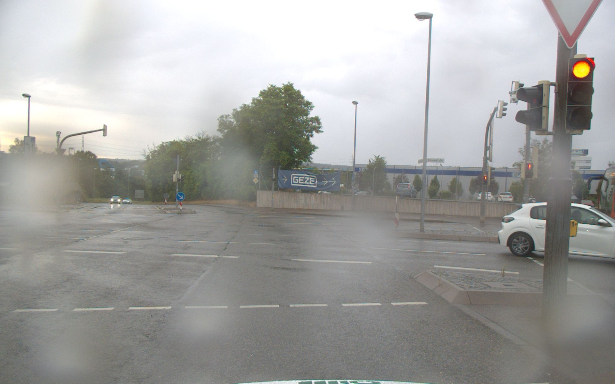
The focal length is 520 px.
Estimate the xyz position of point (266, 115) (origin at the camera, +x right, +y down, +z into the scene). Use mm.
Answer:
(-4190, -6273, 46475)

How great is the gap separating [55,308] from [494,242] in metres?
11.2

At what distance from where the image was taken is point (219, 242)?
15.6 meters

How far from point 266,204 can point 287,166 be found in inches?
220

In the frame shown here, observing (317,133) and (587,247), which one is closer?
(587,247)

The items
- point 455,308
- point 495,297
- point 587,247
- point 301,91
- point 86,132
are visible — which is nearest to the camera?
point 455,308

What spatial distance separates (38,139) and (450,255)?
115 ft

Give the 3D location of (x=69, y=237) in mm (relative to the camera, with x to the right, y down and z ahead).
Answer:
(-8099, 1543, 17238)

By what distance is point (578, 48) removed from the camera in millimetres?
6283

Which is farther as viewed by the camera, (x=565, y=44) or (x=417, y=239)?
(x=417, y=239)

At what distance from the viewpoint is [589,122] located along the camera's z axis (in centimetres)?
604

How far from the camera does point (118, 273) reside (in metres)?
9.59

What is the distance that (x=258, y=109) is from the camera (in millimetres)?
48780

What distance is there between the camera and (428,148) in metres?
20.0

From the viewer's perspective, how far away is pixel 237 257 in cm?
1174

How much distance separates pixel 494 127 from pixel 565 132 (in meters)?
27.4

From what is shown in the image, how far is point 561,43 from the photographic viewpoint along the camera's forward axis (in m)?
6.29

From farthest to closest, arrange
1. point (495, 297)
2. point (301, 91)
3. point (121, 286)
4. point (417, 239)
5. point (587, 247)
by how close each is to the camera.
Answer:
point (301, 91)
point (417, 239)
point (587, 247)
point (121, 286)
point (495, 297)

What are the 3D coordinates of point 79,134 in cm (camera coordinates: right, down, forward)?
(-1855, -415, 4124)

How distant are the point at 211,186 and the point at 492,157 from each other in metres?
48.5

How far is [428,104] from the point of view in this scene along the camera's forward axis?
1989cm

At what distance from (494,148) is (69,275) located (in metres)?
28.1
